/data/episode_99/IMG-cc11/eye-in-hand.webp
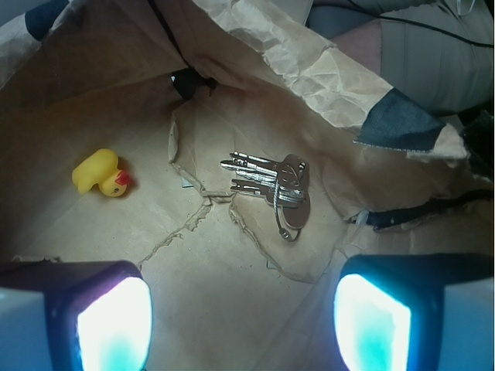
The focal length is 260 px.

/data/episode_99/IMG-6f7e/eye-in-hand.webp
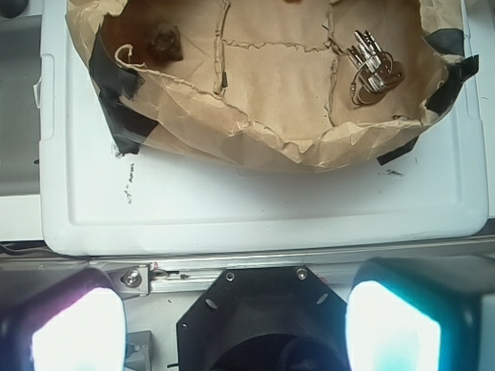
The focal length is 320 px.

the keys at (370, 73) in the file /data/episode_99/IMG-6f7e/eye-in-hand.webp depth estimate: 11.2in
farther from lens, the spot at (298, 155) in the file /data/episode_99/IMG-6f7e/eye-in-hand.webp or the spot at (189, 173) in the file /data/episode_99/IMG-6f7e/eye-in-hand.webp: the spot at (189, 173) in the file /data/episode_99/IMG-6f7e/eye-in-hand.webp
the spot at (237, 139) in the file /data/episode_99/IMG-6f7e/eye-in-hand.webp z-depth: 6.8in
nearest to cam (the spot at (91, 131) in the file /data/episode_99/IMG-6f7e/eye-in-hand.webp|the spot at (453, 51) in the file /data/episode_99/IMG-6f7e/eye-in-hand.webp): the spot at (453, 51) in the file /data/episode_99/IMG-6f7e/eye-in-hand.webp
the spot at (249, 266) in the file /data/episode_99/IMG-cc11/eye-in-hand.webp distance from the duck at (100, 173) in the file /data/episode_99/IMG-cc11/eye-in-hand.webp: 4.2in
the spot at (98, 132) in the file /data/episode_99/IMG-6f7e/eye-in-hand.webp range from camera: 11.0in
